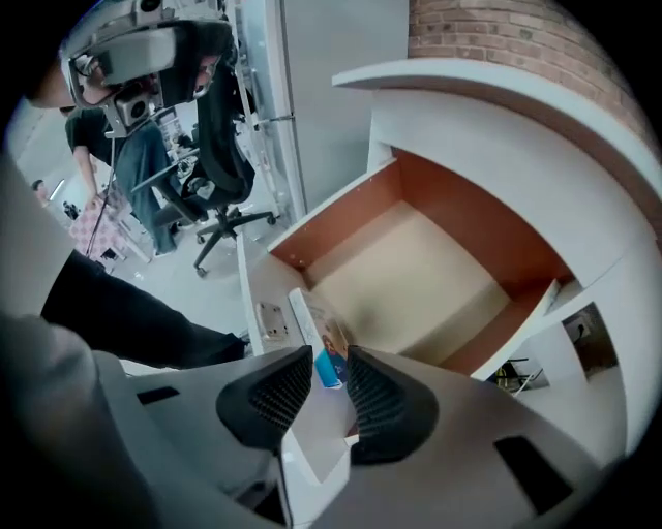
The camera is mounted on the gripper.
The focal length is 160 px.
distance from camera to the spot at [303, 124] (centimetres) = 40.3
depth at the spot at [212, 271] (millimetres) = 1182
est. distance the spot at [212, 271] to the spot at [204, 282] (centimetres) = 12.7
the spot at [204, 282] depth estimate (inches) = 45.2
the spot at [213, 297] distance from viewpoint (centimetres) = 107.5
